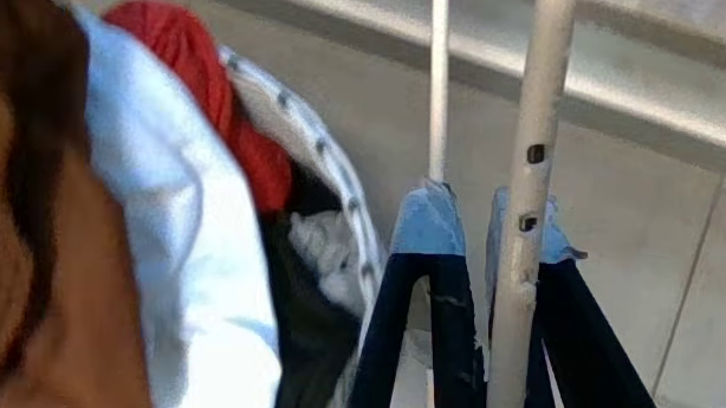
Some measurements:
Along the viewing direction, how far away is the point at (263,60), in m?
The depth is 0.850 m.
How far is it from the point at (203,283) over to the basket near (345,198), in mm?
The distance is about 93 mm.
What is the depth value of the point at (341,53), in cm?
About 83.9 cm.
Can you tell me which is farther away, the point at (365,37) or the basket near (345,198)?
The point at (365,37) is further away.
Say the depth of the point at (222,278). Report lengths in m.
Roughly 0.439 m from the viewpoint.
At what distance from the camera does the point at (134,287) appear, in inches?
15.0 in from the camera.
